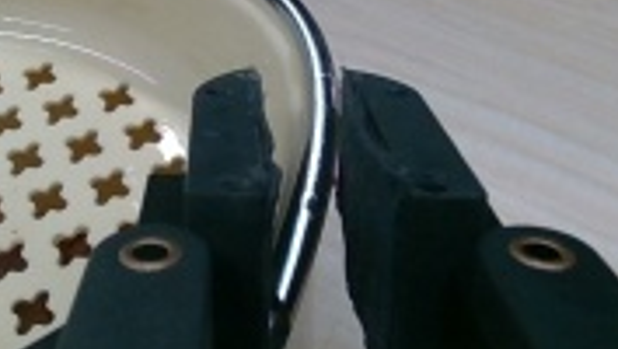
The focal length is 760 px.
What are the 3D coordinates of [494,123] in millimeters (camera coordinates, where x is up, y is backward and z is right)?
(18, -267, 63)

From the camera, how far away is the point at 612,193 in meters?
0.25

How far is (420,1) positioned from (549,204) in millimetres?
99

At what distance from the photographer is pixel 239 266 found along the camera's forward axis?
77 mm

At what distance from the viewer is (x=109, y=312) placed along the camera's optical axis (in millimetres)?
63

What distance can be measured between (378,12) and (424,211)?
232 millimetres

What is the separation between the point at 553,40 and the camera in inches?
11.32

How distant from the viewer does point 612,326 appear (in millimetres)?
67

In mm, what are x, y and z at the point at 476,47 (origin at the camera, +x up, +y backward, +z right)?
(48, -287, 62)

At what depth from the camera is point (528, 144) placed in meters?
0.26

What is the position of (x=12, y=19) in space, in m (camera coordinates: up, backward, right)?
(0.038, -0.176, -0.072)

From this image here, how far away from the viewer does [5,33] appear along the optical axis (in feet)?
0.58

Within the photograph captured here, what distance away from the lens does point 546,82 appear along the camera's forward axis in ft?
0.91

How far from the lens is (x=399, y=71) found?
28.2 centimetres
